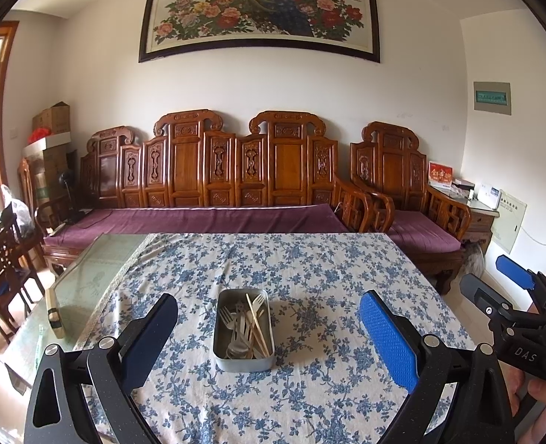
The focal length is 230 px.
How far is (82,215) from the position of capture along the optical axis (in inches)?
51.25

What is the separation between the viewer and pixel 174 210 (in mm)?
1425

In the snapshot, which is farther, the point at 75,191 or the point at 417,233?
the point at 75,191

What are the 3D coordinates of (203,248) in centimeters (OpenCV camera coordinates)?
(-25.7, 9.8, 81.4)

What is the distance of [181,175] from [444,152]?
84.91 inches

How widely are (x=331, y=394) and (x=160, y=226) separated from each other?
3.964 feet

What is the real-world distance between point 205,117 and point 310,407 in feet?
5.256

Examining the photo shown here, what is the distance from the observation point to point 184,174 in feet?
4.846

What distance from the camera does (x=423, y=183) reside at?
5.041 ft

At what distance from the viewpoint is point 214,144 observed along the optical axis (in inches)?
57.01

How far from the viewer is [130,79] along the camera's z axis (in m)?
1.241

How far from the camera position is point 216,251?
799 millimetres

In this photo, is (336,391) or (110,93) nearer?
(336,391)

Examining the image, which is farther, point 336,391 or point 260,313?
point 260,313

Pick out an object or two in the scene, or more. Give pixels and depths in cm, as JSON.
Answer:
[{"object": "blue-flowered tablecloth", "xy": [325, 270], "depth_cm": 71.2}, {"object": "tabletop", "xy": [306, 404], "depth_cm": 31.8}, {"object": "utensils", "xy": [246, 330], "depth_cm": 46.9}, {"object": "metal tin", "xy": [242, 364], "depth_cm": 36.8}]

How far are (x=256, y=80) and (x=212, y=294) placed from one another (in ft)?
4.562

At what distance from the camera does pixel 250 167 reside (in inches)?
58.71

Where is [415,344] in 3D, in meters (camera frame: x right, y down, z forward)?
(0.051, 0.043, 0.060)
